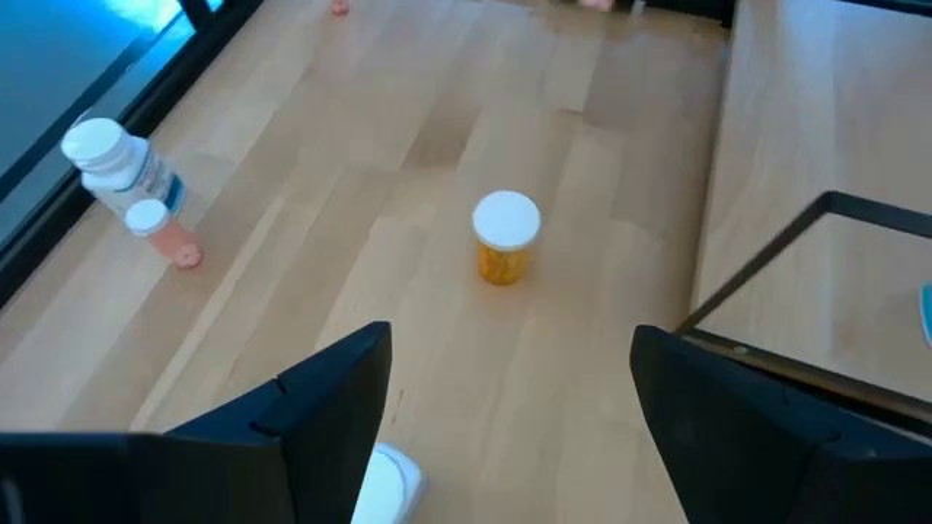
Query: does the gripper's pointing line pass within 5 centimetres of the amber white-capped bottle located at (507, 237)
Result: yes
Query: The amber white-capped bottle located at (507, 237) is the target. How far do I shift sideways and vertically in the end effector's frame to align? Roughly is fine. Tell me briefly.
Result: Move 1 centimetre right and 3 centimetres down.
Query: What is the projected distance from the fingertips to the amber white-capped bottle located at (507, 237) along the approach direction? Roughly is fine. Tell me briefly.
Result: Around 20 centimetres to go.
